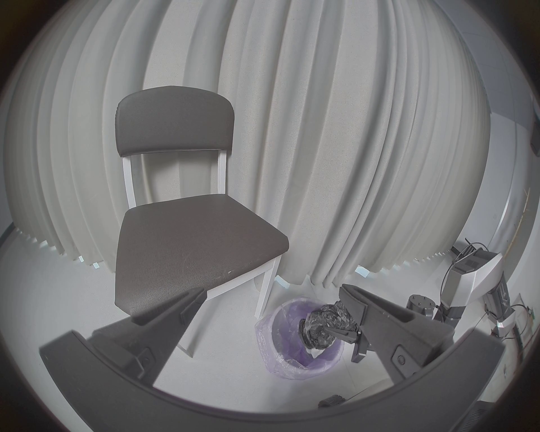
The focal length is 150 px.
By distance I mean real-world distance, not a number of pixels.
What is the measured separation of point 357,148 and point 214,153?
527 mm

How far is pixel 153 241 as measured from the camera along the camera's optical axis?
0.845 ft

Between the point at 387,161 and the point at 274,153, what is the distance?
420mm

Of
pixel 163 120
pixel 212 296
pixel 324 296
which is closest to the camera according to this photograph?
pixel 212 296

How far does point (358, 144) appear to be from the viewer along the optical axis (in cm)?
40.4

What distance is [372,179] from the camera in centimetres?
46.5

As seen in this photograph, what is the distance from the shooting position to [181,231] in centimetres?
30.6

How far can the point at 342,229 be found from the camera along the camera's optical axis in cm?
57.8

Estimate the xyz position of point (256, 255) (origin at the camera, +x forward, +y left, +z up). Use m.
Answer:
(0.291, 0.027, -0.080)

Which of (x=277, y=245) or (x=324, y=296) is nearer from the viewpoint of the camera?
(x=277, y=245)

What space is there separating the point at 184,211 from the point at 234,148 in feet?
0.90

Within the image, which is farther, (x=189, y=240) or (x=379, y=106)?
(x=379, y=106)

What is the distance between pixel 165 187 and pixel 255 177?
1.161ft

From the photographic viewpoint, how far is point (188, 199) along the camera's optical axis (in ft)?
1.51

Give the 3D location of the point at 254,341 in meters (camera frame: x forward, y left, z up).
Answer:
(0.461, 0.058, -0.494)

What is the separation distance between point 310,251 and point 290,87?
0.62 m

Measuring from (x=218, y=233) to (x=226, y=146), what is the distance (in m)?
0.35

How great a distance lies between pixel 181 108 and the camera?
1.110ft

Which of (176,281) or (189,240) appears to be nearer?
(176,281)

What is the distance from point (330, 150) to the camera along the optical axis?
45.8 cm

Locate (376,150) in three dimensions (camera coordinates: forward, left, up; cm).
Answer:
(41.5, -38.2, 23.7)

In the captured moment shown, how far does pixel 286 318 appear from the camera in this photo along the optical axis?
384 millimetres

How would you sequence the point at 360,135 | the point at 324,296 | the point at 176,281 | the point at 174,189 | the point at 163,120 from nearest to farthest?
the point at 176,281, the point at 163,120, the point at 360,135, the point at 174,189, the point at 324,296
